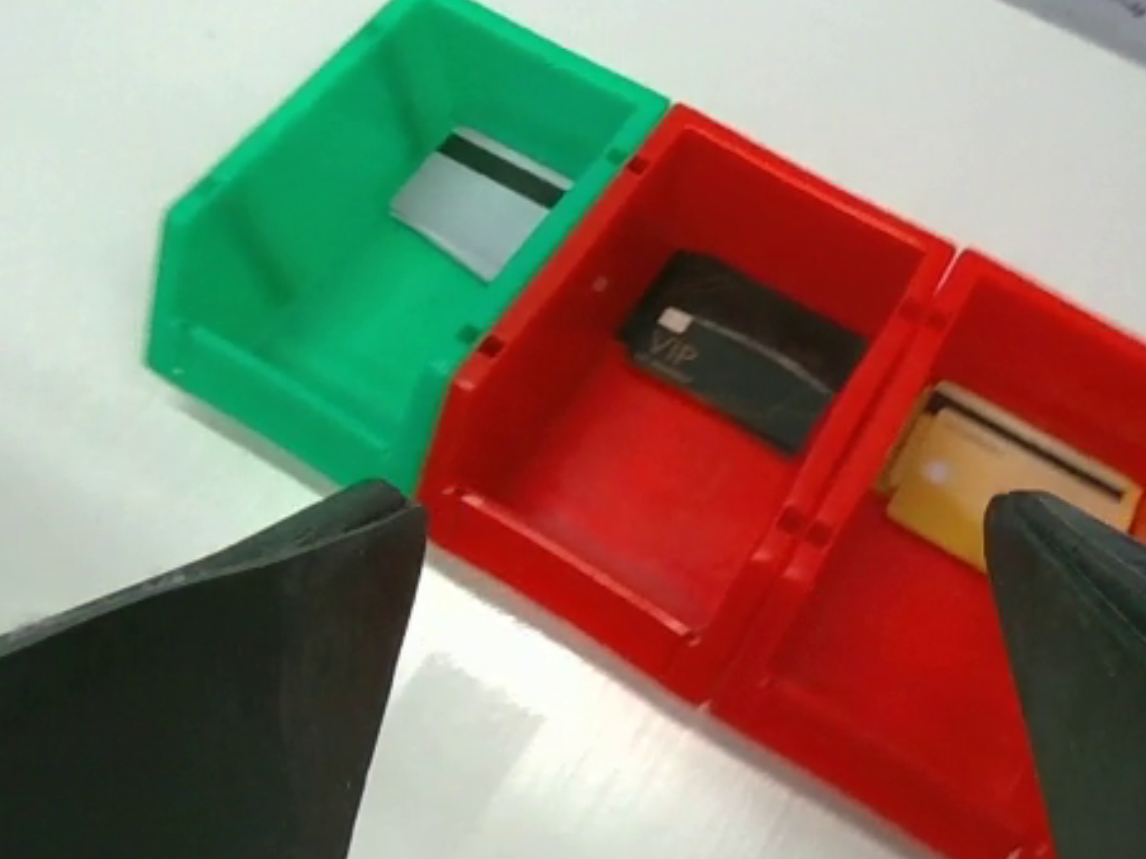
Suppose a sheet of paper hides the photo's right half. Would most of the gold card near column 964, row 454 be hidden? yes
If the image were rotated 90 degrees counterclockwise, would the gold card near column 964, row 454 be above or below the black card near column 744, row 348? above
